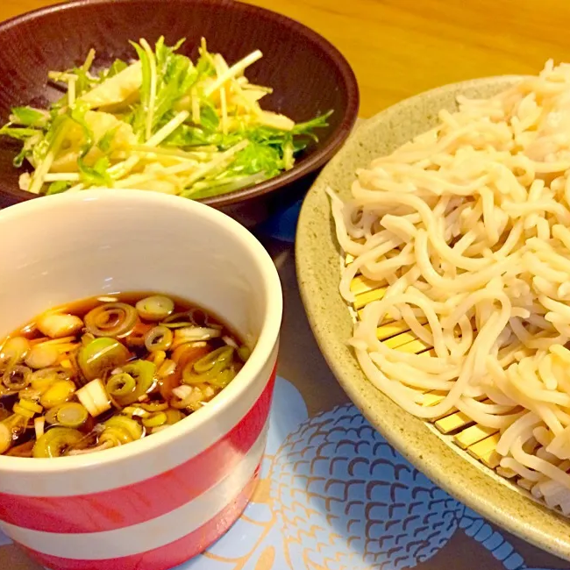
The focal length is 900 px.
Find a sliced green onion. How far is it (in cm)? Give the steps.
Location: (111, 319)
Edge pixels: (85, 324), (138, 315)
Span in pixels = sqrt((138 - 85)**2 + (324 - 315)**2) = 54 px
Physical span ~ 1.5 cm
Depth = focal length * physical span / span in pixels = 900 * 1.5 / 54 = 25.0 cm
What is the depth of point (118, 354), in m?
0.25
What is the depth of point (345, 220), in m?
0.31
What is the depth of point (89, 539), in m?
0.21
